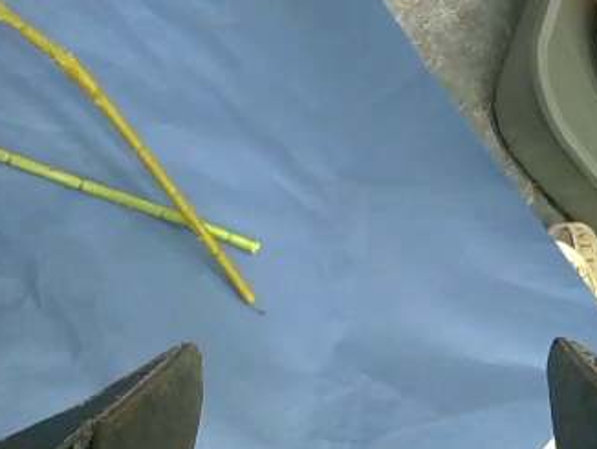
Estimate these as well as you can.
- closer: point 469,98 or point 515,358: point 515,358
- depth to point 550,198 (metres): 0.491
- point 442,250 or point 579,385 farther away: point 442,250
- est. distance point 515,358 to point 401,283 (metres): 0.080
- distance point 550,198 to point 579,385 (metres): 0.396
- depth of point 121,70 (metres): 0.361
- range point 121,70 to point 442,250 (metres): 0.200
